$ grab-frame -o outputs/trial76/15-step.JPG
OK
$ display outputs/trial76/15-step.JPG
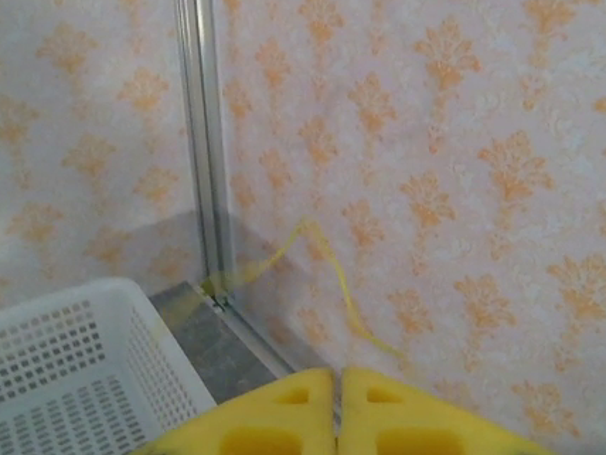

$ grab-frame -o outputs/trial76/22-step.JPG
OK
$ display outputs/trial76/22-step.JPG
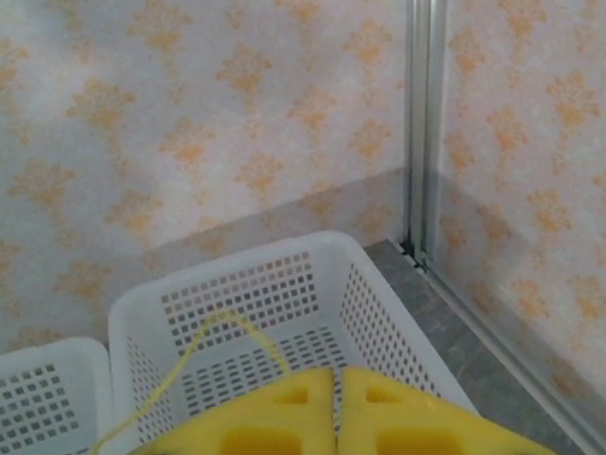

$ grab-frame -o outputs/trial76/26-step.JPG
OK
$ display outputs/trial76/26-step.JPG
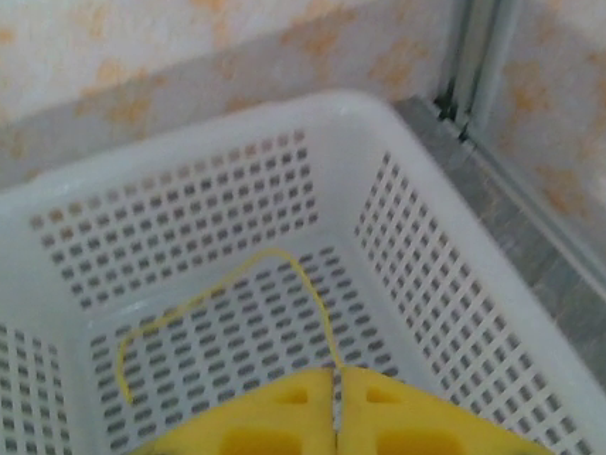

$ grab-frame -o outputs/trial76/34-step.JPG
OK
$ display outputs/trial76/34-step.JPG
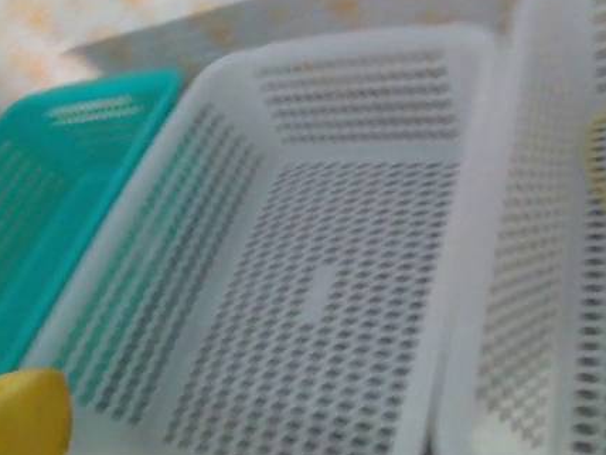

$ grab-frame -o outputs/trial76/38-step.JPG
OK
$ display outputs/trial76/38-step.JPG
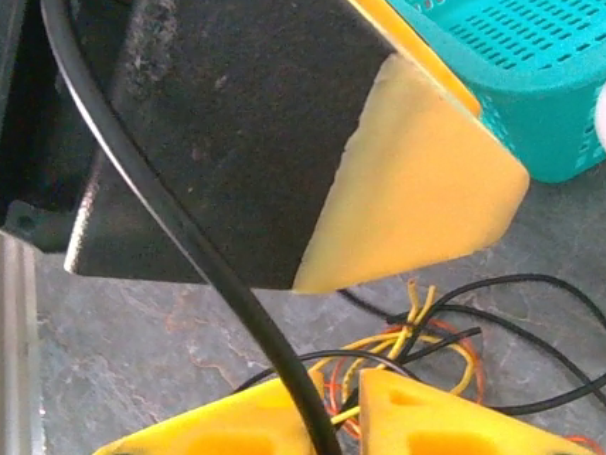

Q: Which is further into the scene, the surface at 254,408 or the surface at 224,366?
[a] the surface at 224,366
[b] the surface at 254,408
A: [a] the surface at 224,366
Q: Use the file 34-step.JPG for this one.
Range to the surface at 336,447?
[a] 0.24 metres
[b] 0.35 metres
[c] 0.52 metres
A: [b] 0.35 metres
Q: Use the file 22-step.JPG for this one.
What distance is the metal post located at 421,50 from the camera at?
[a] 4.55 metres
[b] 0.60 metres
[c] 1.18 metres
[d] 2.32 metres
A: [b] 0.60 metres
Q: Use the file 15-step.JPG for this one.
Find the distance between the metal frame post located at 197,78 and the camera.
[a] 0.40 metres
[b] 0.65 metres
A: [b] 0.65 metres
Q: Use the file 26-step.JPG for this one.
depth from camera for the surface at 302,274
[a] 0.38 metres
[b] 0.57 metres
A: [a] 0.38 metres
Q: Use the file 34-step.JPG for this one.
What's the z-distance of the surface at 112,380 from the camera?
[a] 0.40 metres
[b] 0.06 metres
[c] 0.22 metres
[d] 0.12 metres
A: [a] 0.40 metres
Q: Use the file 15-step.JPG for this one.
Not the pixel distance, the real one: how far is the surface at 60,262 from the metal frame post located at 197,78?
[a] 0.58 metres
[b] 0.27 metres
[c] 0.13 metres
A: [b] 0.27 metres
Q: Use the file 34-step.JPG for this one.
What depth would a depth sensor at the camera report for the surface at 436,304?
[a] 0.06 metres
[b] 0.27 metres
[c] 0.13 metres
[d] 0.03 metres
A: [b] 0.27 metres
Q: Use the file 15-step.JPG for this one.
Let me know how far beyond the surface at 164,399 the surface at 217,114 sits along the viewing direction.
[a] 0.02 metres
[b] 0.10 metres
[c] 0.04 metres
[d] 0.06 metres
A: [b] 0.10 metres
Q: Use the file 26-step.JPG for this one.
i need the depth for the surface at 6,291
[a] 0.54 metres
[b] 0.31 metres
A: [b] 0.31 metres
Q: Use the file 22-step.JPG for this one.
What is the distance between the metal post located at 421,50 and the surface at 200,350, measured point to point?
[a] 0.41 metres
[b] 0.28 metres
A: [a] 0.41 metres
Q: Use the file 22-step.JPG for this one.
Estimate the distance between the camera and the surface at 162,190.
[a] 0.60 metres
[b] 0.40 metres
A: [a] 0.60 metres
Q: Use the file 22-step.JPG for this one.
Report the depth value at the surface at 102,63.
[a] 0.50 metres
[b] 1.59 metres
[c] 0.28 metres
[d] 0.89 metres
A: [a] 0.50 metres
